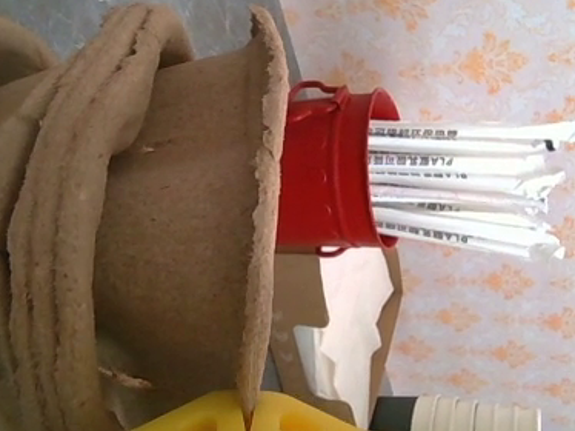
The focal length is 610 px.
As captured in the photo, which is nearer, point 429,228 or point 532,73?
point 429,228

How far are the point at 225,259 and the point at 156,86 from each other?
0.132 ft

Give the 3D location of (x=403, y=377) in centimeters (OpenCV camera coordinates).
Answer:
(16.9, 23.8, 91.0)

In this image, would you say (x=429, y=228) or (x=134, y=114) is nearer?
(x=134, y=114)

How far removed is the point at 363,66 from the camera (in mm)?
568

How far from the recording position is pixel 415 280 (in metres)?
0.76

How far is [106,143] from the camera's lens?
0.304 ft

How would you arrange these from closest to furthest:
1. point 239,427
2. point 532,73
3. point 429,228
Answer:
1. point 239,427
2. point 429,228
3. point 532,73

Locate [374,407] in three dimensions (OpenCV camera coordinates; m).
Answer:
(0.078, 0.174, 0.561)

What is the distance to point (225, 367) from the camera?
0.09 m

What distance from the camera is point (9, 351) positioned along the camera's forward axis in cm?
9.2

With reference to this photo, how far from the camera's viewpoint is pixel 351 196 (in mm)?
327

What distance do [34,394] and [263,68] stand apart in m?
0.06

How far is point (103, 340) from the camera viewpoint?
10.0 centimetres

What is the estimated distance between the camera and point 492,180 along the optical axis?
39.1cm

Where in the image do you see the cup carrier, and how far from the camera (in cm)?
(62, 262), 8.6 cm

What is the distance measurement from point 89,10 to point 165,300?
238 millimetres

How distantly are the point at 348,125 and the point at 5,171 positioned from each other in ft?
0.81
